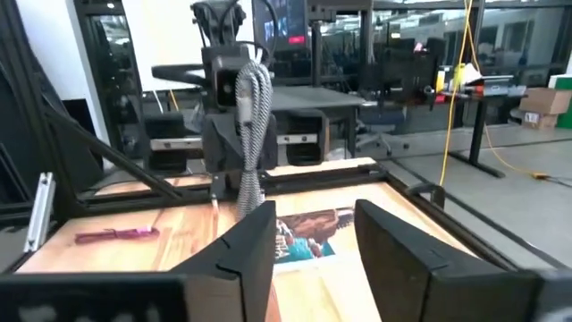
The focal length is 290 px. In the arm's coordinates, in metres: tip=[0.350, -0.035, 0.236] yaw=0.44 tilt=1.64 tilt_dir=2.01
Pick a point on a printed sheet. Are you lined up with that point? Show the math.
Printed sheet: at (308, 233)
Where the gripper would land if lowered vertically: below the picture
Gap right in the picture ≈ 0.011 m
Gap up in the picture ≈ 0.355 m
Picture right, in the arm's axes = (cos(yaw), sin(yaw)) = (cos(0.44), sin(0.44)) = (0.905, 0.426)
Picture up, in the arm's axes = (-sin(yaw), cos(yaw)) = (-0.426, 0.905)
Move = gap right * picture right + gap up * picture up = 0.011 * (0.905, 0.426) + 0.355 * (-0.426, 0.905) = (-0.141, 0.326) m
New position = tip + move = (0.350, -0.035) + (-0.141, 0.326) = (0.209, 0.291) m
Length of the move = sqrt((-0.141)^2 + 0.326^2) = 0.355 m
Lined up (within 0.02 m)? 0.355 >= 0.02, so no
